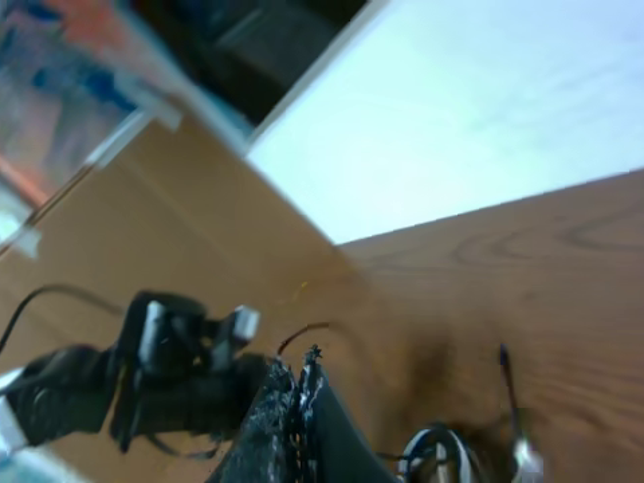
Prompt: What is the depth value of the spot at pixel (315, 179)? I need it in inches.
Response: Roughly 40.5 in.

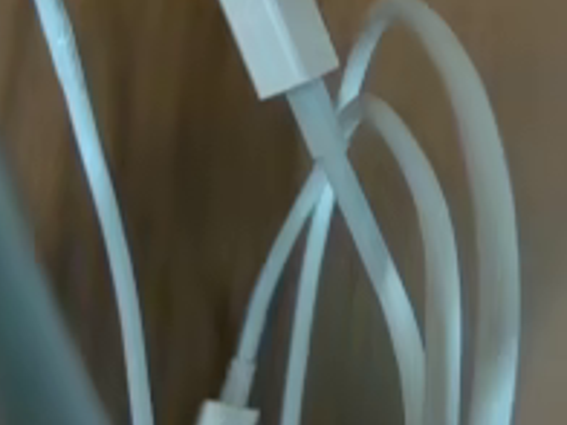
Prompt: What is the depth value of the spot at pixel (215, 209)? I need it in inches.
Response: Roughly 6.9 in.

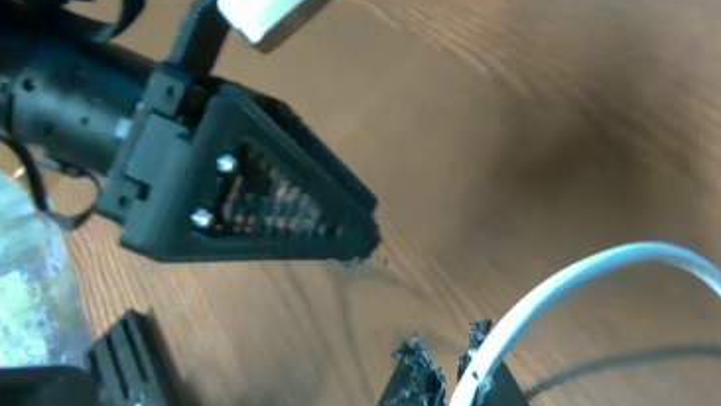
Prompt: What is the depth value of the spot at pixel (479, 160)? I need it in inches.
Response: Roughly 20.6 in.

